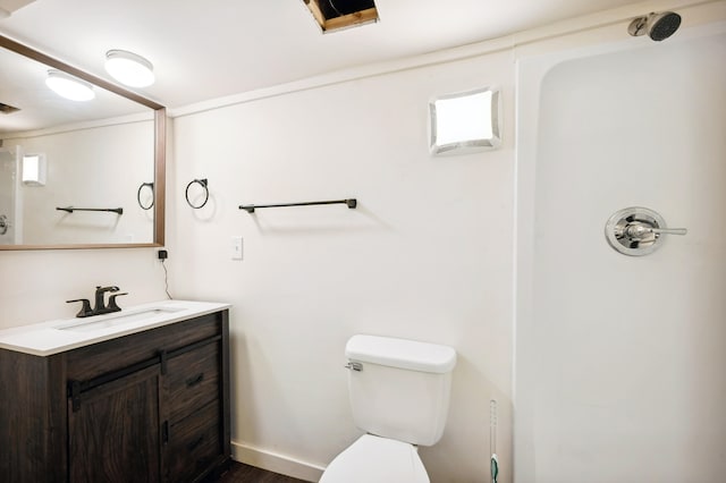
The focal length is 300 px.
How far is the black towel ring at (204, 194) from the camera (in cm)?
180.5
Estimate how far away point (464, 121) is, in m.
1.272
